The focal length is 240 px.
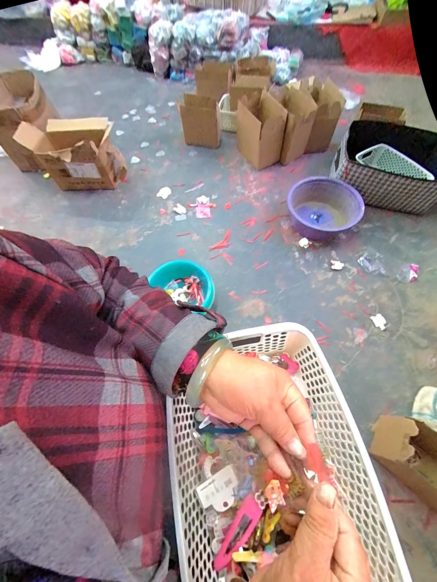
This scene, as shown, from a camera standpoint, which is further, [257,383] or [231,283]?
[231,283]

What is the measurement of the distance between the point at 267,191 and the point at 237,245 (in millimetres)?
348

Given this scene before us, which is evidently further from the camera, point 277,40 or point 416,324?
point 277,40

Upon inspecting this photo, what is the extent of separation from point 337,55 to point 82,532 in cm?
242.2

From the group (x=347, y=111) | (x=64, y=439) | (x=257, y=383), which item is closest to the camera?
(x=64, y=439)

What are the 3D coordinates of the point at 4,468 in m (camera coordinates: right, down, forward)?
(-0.107, 0.089, 0.118)

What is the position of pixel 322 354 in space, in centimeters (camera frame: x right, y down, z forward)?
(12.6, 7.8, 28.7)

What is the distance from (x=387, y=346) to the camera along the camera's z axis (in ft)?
2.61

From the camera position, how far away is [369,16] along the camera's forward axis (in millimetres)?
1478

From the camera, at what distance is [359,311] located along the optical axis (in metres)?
0.84

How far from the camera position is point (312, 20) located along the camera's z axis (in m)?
1.51

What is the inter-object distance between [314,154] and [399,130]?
345 millimetres

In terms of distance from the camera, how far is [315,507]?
178mm

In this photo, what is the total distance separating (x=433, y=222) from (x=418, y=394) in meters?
0.75

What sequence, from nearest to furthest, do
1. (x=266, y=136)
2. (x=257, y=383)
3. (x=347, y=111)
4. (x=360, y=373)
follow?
(x=257, y=383) < (x=360, y=373) < (x=266, y=136) < (x=347, y=111)

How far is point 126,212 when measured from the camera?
105.6cm

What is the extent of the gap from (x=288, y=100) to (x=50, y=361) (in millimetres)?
1402

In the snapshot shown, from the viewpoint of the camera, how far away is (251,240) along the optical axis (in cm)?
100.7

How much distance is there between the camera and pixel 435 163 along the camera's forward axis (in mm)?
1043

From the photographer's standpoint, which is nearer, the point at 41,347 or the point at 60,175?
the point at 41,347

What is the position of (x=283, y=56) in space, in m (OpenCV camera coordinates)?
(0.422, -1.517, 1.528)

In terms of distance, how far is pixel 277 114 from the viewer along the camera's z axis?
3.260ft

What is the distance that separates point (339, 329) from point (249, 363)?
0.71 metres
